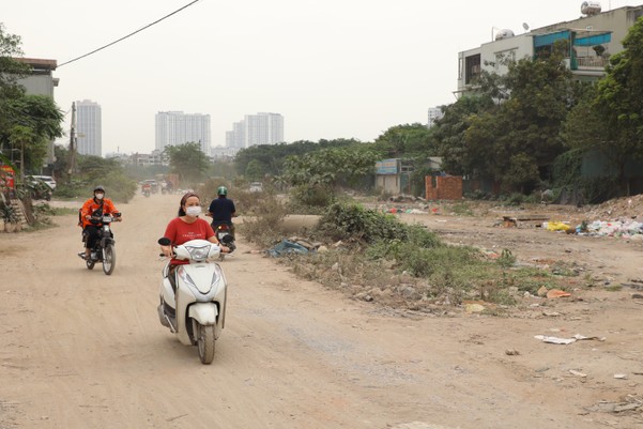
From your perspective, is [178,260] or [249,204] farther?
[249,204]

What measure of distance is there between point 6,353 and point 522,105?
37.9 meters

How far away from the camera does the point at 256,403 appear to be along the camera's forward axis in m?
5.73

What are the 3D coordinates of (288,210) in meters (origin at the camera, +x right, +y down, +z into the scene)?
(-0.95, -0.12, 21.35)

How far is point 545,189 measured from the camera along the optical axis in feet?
139

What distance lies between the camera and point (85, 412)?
5.51 meters

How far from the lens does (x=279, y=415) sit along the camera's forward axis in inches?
214

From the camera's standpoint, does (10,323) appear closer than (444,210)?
Yes

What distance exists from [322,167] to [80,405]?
59.4 ft

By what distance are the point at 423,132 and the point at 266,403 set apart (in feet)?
207

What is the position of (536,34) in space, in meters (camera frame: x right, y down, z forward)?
(15.04, -12.57, 51.35)

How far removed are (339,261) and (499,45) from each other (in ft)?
147

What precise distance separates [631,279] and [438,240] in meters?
5.64

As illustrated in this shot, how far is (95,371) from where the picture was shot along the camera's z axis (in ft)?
21.9

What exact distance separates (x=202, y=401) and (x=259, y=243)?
497 inches

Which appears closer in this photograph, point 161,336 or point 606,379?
point 606,379

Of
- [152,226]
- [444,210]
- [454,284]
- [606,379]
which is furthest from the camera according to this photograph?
[444,210]

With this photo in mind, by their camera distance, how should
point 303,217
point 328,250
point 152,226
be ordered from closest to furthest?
point 328,250 → point 303,217 → point 152,226

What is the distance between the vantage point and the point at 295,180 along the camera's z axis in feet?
76.4

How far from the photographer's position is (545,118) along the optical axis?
4159 centimetres

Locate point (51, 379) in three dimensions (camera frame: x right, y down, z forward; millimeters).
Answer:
(-2313, 1414, 6442)

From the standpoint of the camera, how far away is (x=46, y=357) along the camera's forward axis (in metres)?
7.22

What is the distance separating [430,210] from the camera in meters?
39.6
